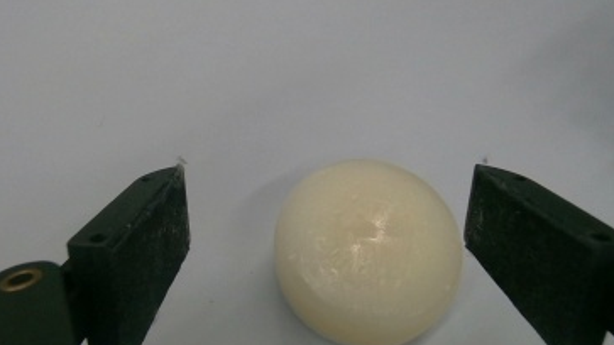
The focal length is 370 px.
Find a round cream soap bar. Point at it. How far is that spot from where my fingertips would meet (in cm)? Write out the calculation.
Where the fingertips would meet: pixel (320, 190), depth: about 11.4 cm
Round cream soap bar: pixel (369, 251), depth: about 12.2 cm
Ahead = object depth - fingertip depth = 12.2 - 11.4 = 0.8 cm
Right of the fingertips: about 1.7 cm
Down from the fingertips: about 2.1 cm
Straight-line distance = sqrt(ahead^2 + right^2 + down^2) = sqrt(0.8^2 + 1.7^2 + 2.1^2) = 2.8 cm
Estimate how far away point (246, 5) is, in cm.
25.2
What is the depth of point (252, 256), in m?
0.15
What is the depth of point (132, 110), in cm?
19.7
